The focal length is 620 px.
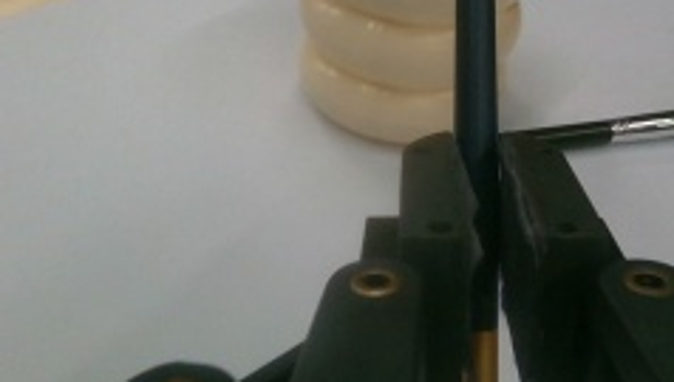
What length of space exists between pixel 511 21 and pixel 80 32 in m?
0.225

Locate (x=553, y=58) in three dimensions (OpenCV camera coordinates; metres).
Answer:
(0.128, -0.079, 0.347)

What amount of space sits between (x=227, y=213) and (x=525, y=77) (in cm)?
18.2

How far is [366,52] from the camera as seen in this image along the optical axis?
0.825 feet

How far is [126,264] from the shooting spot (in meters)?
0.237

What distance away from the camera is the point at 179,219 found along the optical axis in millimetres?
253

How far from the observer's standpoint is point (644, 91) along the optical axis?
1.080ft

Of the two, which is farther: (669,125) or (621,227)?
(669,125)

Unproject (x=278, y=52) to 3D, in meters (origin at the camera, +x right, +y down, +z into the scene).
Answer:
(-0.031, -0.076, 0.336)

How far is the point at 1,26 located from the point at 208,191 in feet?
0.545

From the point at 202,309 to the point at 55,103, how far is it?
0.448 feet

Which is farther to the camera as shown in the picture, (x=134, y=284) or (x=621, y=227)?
(x=621, y=227)

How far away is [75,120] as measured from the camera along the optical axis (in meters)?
0.290

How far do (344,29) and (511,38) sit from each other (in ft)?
0.249

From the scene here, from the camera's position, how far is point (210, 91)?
310 mm

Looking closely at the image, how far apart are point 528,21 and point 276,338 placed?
0.265 meters

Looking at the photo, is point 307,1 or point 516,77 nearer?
point 307,1

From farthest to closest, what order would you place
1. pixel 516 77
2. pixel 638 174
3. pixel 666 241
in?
1. pixel 516 77
2. pixel 638 174
3. pixel 666 241

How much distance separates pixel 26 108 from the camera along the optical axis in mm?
294

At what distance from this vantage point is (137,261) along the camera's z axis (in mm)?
238

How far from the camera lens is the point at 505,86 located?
0.325 metres

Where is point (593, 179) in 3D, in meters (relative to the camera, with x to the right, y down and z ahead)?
(0.121, -0.005, 0.277)

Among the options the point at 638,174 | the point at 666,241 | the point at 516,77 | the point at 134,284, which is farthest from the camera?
the point at 516,77
